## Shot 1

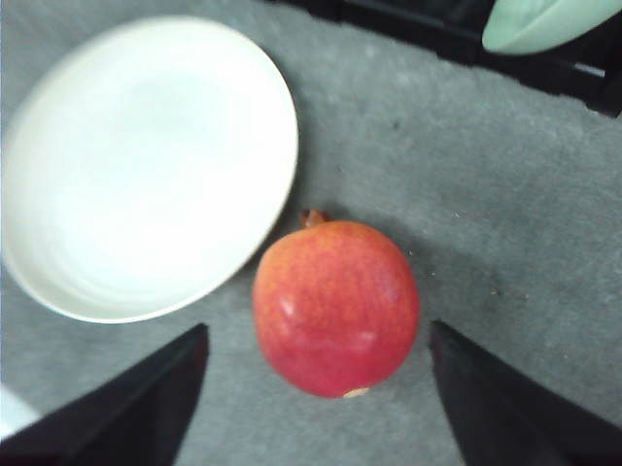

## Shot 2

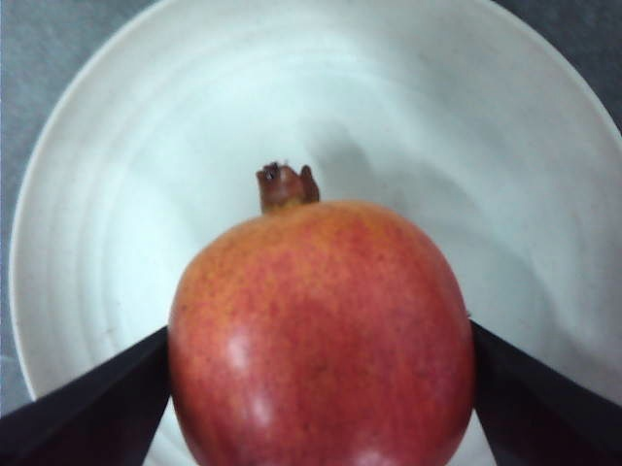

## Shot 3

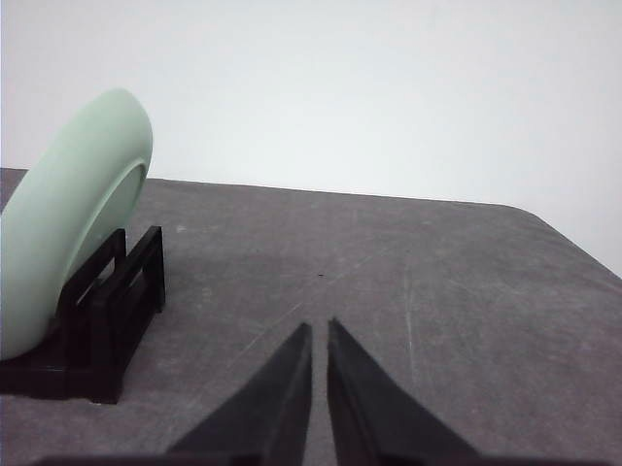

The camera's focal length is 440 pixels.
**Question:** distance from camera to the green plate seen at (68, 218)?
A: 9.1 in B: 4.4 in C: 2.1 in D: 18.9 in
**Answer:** A

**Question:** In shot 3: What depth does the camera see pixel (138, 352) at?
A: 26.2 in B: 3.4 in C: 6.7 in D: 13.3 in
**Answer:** D

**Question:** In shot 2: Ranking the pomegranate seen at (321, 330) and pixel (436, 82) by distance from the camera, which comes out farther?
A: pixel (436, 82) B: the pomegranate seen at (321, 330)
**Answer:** A

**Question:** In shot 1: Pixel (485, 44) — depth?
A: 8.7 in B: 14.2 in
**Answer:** A

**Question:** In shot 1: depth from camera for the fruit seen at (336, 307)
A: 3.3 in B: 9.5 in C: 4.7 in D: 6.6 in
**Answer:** D

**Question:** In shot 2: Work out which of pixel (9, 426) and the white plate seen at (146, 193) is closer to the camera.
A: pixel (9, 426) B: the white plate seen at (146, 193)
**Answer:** A

